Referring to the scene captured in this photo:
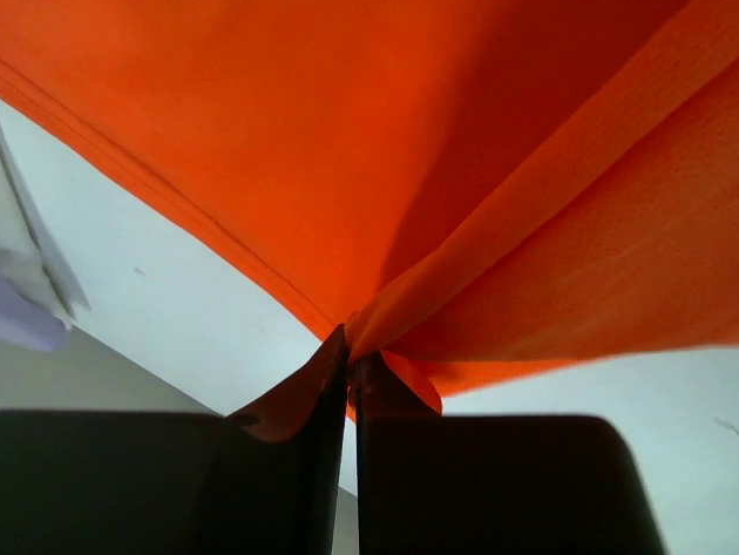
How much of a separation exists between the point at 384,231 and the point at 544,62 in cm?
7.3

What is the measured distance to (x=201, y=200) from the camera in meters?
0.19

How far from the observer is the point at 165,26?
13.5 cm

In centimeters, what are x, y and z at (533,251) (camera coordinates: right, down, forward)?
(4.4, -0.7, 12.5)

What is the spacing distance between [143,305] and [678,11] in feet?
0.98

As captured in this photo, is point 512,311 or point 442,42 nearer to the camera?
point 442,42

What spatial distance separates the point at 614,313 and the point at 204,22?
0.467 feet

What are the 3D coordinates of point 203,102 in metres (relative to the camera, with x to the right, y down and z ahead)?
(-0.055, -0.058, 0.152)

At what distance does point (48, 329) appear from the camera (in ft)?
0.99

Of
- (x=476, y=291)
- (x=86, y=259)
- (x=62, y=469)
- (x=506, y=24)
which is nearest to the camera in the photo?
(x=62, y=469)

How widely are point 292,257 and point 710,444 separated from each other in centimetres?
17.6

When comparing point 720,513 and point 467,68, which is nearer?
point 467,68

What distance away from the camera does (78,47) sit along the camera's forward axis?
0.517ft

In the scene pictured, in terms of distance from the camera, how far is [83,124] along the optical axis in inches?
7.42

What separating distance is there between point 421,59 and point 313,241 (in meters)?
0.09

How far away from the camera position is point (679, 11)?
84mm

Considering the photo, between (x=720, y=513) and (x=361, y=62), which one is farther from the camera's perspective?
(x=720, y=513)

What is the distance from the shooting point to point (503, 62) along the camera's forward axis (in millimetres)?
104

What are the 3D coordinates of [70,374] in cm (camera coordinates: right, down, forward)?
(-27.3, 8.9, 41.8)

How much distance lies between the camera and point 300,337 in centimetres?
24.0

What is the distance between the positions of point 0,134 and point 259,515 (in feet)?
0.84

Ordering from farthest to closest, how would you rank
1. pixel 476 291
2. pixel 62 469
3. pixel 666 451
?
pixel 666 451, pixel 476 291, pixel 62 469

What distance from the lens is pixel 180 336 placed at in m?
0.31
